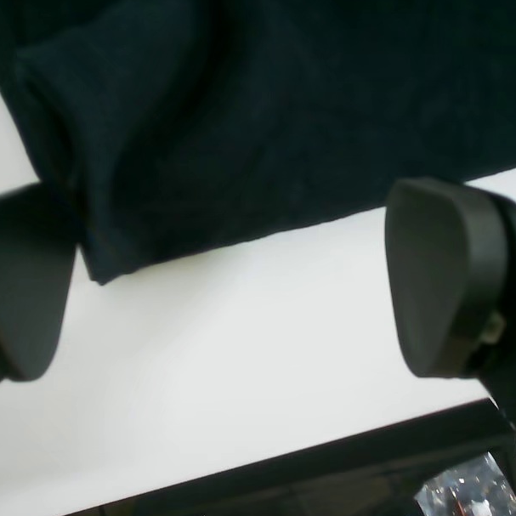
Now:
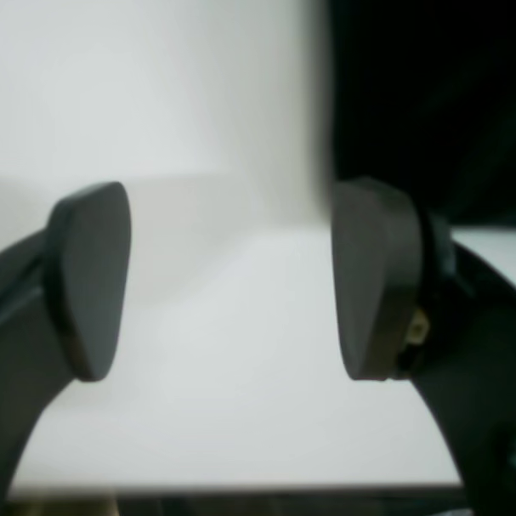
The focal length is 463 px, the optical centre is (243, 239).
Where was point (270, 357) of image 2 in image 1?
[143, 374]
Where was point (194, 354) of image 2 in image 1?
[83, 388]
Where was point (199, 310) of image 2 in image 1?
[74, 350]
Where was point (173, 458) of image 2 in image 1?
[97, 481]
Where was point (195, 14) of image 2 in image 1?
out of view
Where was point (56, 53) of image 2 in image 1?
out of view
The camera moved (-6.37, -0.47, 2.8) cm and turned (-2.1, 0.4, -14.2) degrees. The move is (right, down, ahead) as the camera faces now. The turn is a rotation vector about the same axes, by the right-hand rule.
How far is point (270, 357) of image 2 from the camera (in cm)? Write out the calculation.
Same point in image 1: (143, 374)
Lens distortion: small
With the camera's turn undone = (143, 374) rotated by (2.1, -0.4, 14.2) degrees = (113, 327)
Disparity in x = 113 - 270 = -157 px
Pixels from centre = 113 - 243 = -130 px
Depth = (focal length * move right - pixels from centre * move ahead) / disparity = (463 * (-6.37) - (-130) * 2.8) / (-157) = (-2949.31 - (-364)) / (-157) = -2585.31 / (-157) = 16.5 cm
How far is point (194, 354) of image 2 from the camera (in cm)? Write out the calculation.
Same point in image 1: (83, 388)
Lens distortion: small
With the camera's turn undone = (83, 388) rotated by (2.1, -0.4, 14.2) degrees = (52, 326)
Disparity in x = 52 - 194 = -142 px
Pixels from centre = 52 - 243 = -191 px
Depth = (focal length * move right - pixels from centre * move ahead) / disparity = (463 * (-6.37) - (-191) * 2.8) / (-142) = (-2949.31 - (-534.8)) / (-142) = -2414.51 / (-142) = 17.0 cm
